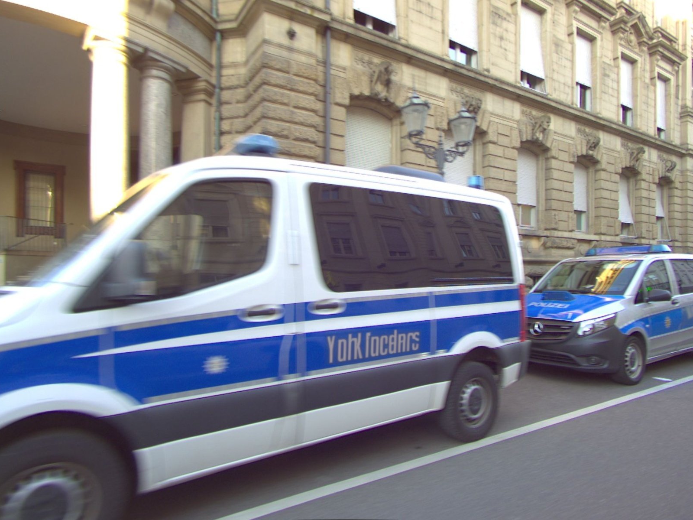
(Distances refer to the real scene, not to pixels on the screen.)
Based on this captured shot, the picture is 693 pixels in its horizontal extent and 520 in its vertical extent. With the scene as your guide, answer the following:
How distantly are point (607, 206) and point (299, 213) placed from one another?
63.0 feet

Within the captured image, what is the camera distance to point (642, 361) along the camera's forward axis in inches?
281

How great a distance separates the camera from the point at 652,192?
21708 mm

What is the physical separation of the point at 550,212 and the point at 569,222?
1.28 m

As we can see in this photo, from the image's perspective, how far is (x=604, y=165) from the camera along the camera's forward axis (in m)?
18.1

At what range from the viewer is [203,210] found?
167 inches

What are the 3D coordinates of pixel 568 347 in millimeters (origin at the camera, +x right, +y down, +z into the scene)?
(3095, 1170, 5929)

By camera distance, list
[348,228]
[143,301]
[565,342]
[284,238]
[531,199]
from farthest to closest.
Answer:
[531,199] → [565,342] → [348,228] → [284,238] → [143,301]

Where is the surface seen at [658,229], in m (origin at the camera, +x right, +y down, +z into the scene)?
(15.86, -1.51, 21.61)

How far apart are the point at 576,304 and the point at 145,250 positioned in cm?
577

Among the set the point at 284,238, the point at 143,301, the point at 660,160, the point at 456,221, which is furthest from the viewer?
the point at 660,160

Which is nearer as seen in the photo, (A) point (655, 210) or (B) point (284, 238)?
(B) point (284, 238)

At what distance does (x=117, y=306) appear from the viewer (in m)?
2.29

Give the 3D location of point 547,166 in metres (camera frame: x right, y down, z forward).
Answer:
(7.51, -3.37, 15.93)

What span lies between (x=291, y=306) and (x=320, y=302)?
0.25m

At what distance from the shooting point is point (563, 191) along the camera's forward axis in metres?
16.4

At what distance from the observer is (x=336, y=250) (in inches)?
123

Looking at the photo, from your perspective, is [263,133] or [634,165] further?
[634,165]

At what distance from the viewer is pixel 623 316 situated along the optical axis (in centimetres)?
578

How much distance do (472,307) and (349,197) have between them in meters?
1.60

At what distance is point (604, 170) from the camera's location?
18098 mm

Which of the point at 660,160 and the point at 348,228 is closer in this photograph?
the point at 348,228

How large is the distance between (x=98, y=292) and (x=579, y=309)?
19.6 ft
